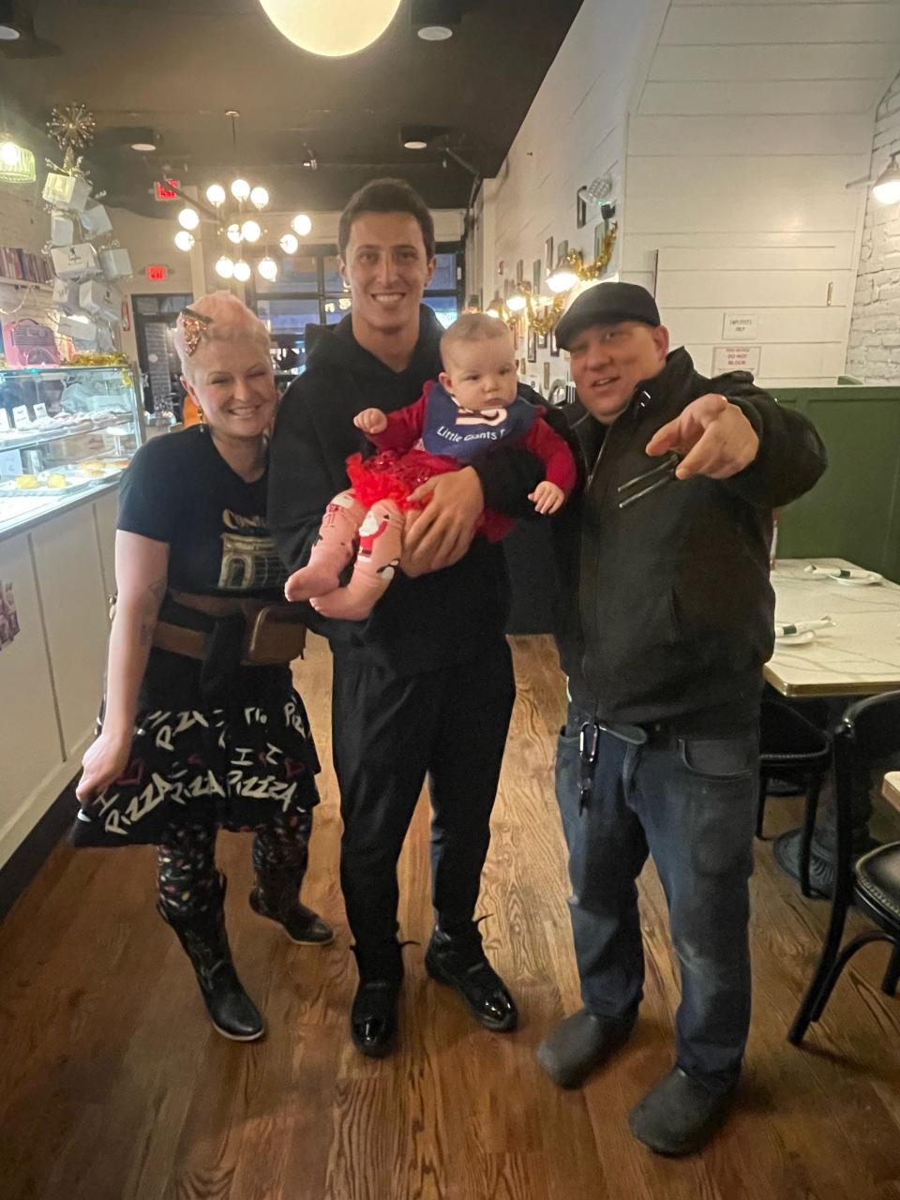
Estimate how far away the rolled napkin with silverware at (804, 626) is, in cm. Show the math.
Edges: (775, 632), (833, 623)
Physical size ≈ 15.9 cm
Size in pixels = sqrt((833 - 775)^2 + (632 - 623)^2) = 59 px
Focal length ≈ 790 px
Depth = focal length * physical size / size in pixels = 790 * 15.9 / 59 = 212.9 cm
